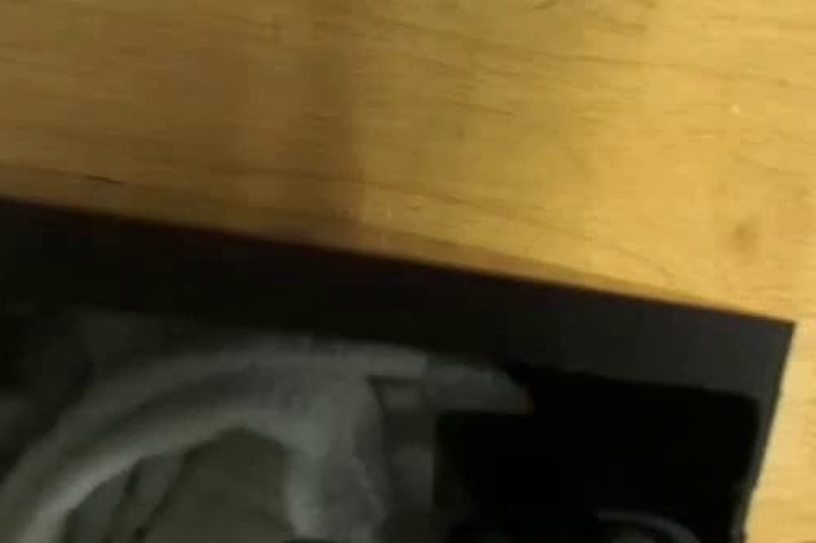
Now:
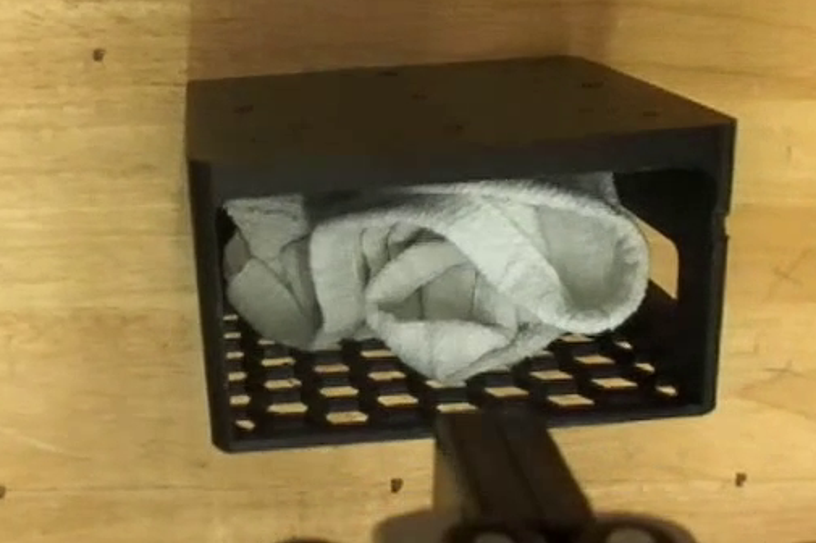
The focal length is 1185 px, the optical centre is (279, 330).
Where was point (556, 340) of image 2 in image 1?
out of view
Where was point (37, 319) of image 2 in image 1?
out of view
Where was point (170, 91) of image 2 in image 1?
out of view
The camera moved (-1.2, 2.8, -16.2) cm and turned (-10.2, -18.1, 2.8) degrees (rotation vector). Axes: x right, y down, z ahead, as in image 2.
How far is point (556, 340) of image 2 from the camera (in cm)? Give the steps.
In image 1: out of view, so can't triangulate
Depth ~ 32.2 cm
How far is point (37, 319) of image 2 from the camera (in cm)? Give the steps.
In image 1: out of view, so can't triangulate
Depth ~ 43.1 cm
